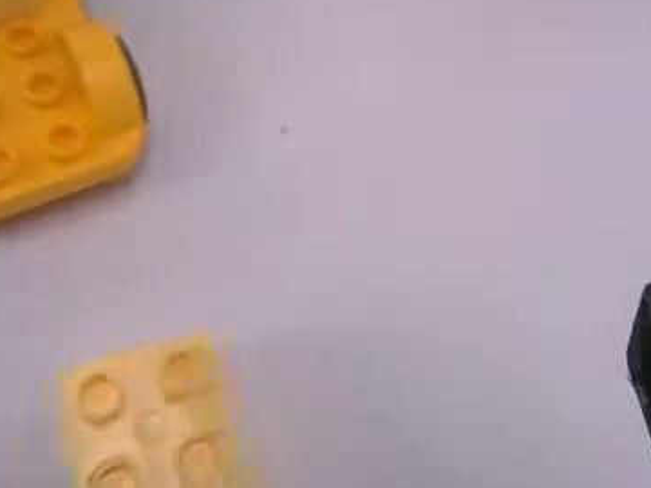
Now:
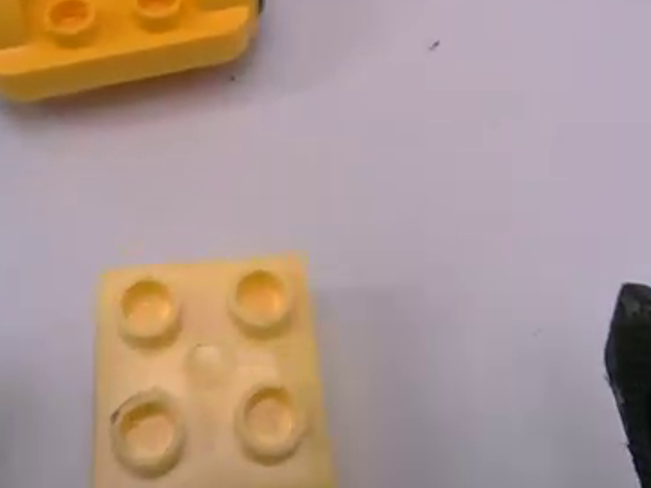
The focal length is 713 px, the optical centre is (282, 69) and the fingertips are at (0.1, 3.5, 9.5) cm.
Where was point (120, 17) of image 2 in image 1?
[35, 155]
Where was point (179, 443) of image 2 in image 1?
out of view
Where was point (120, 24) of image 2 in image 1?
[36, 161]
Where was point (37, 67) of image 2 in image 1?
out of view
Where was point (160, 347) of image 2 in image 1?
[111, 421]
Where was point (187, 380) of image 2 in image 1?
[136, 442]
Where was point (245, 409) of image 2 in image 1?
[181, 458]
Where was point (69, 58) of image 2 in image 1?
out of view
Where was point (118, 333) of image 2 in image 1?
[79, 418]
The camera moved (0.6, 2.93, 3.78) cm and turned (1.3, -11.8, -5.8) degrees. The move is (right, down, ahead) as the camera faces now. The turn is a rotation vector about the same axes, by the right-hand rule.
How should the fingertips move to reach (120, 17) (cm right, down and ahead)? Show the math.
In image 1: (35, 155)
Lens distortion: small
Corrected for the turn = (35, 155) rotated by (-1.3, 11.8, 5.8) degrees = (182, 150)
Parallax in y = 150 - 17 = 133 px
Pixels from centre = 150 - 69 = 81 px
Depth = (focal length * move down - pixels from centre * move ahead) / parallax = (713 * 2.93 - 81 * 3.78) / 133 = (2089.09 - 306.18) / 133 = 1782.91 / 133 = 13.4 cm
Right of the camera = (x - centre x) * depth / focal length = (120 - 282) * 13.4 / 713 = -3.0 cm
Down from the camera = (y - centre y) * depth / focal length = (17 - 69) * 13.4 / 713 = -1.0 cm
From the fingertips = (right, down, depth) - fingertips = (-3.0, -1.0, 13.4) - (0.1, 3.5, 9.5) = (-3.1, -4.5, 3.9) cm
Would closing now pinch that exact spot? no
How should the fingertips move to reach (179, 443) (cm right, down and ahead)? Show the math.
In image 1: out of view, so can't triangulate
Depth by eye ~ 9.0 cm
Right of the camera = (x - centre x) * depth / focal length = (179 - 282) * 9.0 / 713 = -1.3 cm
Down from the camera = (y - centre y) * depth / focal length = (443 - 69) * 9.0 / 713 = 4.7 cm
From the fingertips = (right, down, depth) - fingertips = (-1.3, 4.7, 9.0) - (0.1, 3.5, 9.5) = (-1.4, 1.2, -0.5) cm
Would closing now pinch that exact spot? yes
